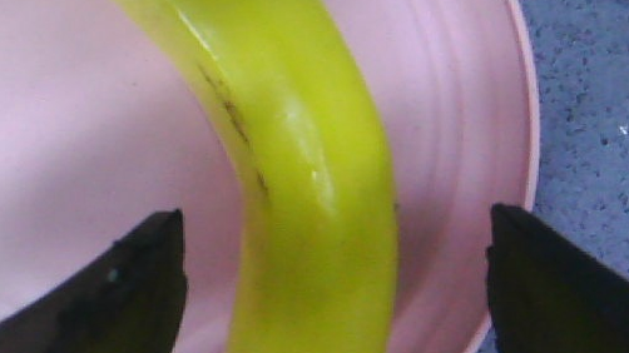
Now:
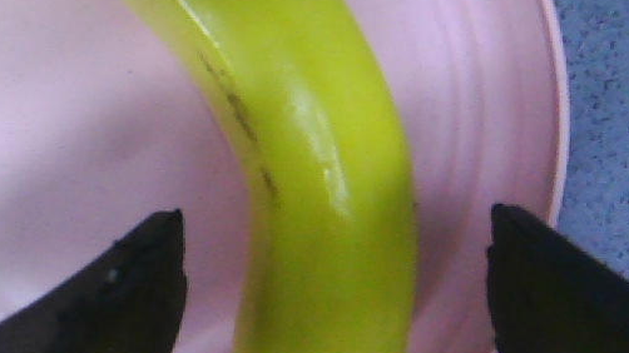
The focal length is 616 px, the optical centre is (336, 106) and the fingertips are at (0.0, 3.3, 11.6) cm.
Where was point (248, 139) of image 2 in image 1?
[243, 144]
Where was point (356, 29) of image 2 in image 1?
[341, 43]
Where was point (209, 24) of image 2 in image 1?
[209, 39]
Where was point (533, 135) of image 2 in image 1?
[508, 145]
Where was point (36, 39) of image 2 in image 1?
[48, 54]
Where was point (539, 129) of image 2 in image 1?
[513, 139]
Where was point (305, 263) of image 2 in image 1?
[295, 261]
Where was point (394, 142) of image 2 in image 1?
[376, 146]
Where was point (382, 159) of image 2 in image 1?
[366, 162]
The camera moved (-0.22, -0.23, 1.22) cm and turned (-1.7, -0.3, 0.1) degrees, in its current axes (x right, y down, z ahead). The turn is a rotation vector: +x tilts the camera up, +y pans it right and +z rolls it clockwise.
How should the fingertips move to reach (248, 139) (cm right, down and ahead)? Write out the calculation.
In image 1: (243, 144)
Lens distortion: small
Corrected for the turn = (243, 144) rotated by (1.7, 0.3, -0.1) degrees = (246, 126)
Disparity in y = 126 - 139 = -13 px
Pixels from centre = 126 - 106 = 20 px
Depth = (focal length · move down - pixels from centre · move ahead) / disparity = (616 · (-0.23) - 20 · 1.22) / (-13) = (-141.68 - 24.4) / (-13) = -166.08 / (-13) = 12.8 cm
Right of the camera = (x - centre x) · depth / focal length = (248 - 336) · 12.8 / 616 = -1.8 cm
Down from the camera = (y - centre y) · depth / focal length = (139 - 106) · 12.8 / 616 = 0.7 cm
Offset = (right, down, depth) - fingertips = (-1.8, 0.7, 12.8) - (0.0, 3.3, 11.6) = (-1.8, -2.6, 1.2) cm
Would closing now pinch that exact spot? no
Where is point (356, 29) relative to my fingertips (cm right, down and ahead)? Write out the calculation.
In image 1: (341, 43)
Lens distortion: small
Corrected for the turn = (341, 43) rotated by (1.7, 0.3, -0.1) degrees = (344, 24)
Disparity in x = 344 - 356 = -12 px
Pixels from centre = 344 - 336 = 8 px
Depth = (focal length · move right - pixels from centre · move ahead) / disparity = (616 · (-0.22) - 8 · 1.22) / (-12) = (-135.52 - 9.76) / (-12) = -145.28 / (-12) = 12.1 cm
Right of the camera = (x - centre x) · depth / focal length = (356 - 336) · 12.1 / 616 = 0.4 cm
Down from the camera = (y - centre y) · depth / focal length = (29 - 106) · 12.1 / 616 = -1.5 cm
Offset = (right, down, depth) - fingertips = (0.4, -1.5, 12.1) - (0.0, 3.3, 11.6) = (0.4, -4.8, 0.5) cm
Would closing now pinch that exact spot? no
